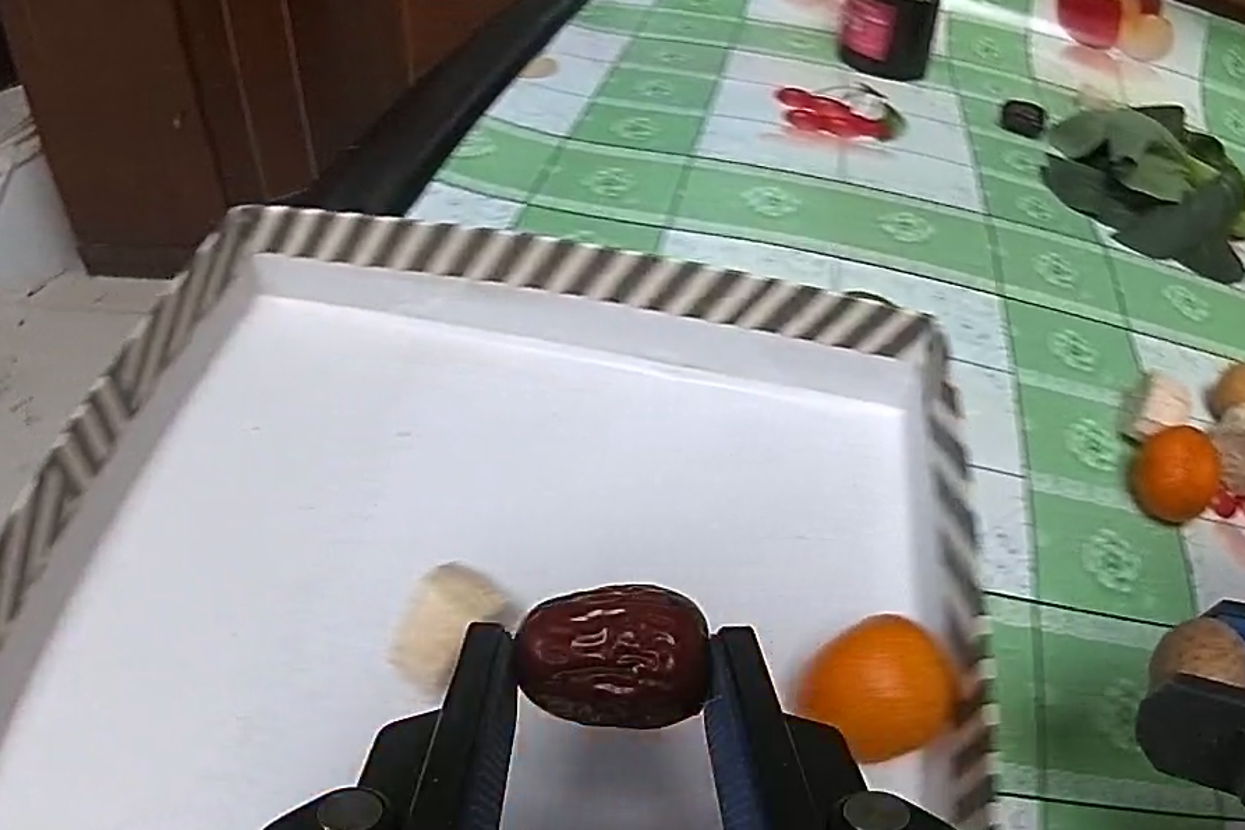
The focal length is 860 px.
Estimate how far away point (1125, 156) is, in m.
0.338
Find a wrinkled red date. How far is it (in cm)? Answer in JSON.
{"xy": [619, 656], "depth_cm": 11.2}
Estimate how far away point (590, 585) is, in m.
0.213
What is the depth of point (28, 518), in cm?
17.0
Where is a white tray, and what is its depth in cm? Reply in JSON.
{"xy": [179, 656], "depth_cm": 18.8}
